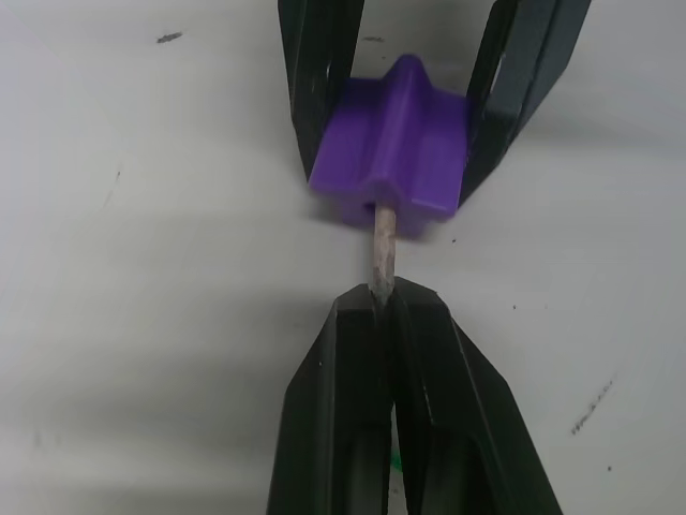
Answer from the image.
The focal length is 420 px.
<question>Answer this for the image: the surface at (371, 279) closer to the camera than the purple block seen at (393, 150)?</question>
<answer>No</answer>
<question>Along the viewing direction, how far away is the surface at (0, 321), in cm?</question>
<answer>That's 10.6 cm.</answer>
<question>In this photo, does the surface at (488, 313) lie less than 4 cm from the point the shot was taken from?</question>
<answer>No</answer>
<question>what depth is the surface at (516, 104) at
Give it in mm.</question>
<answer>Close to 85 mm.</answer>
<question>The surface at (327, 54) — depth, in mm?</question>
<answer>I'd say 89 mm.</answer>
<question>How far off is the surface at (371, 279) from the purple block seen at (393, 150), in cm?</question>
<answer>Just about 3.4 cm.</answer>
